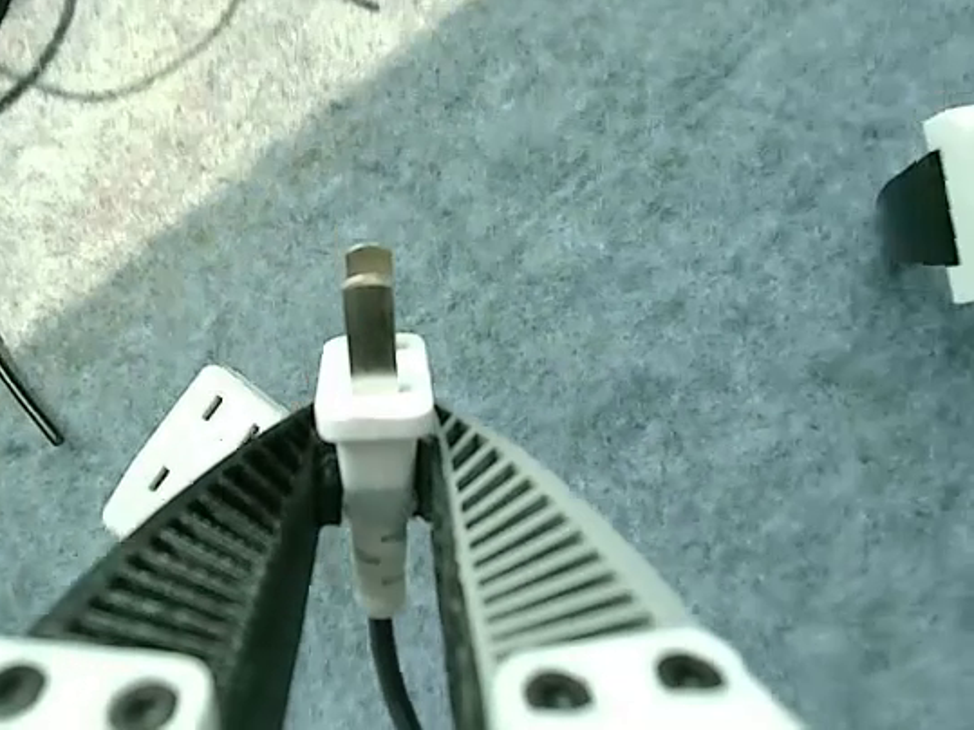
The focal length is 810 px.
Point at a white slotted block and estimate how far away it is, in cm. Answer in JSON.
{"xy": [187, 452], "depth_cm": 21.0}
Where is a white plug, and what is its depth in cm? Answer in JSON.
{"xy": [365, 400], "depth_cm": 11.6}
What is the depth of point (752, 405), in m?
0.218
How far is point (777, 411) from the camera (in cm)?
21.8
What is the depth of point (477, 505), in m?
0.103
